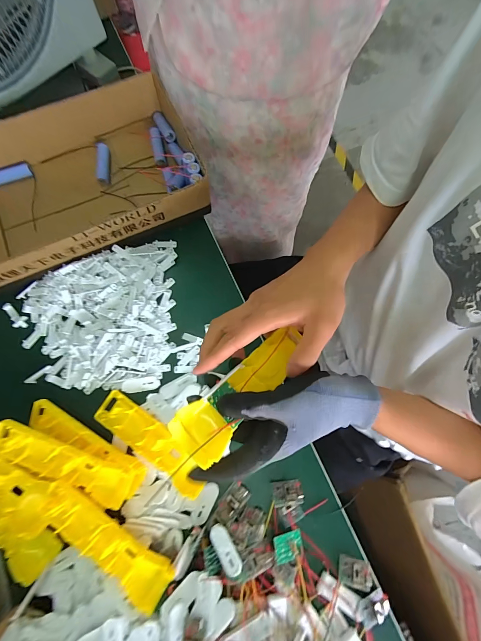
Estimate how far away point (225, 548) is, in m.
0.326
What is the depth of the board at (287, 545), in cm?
33.8
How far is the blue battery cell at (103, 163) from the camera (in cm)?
47.0
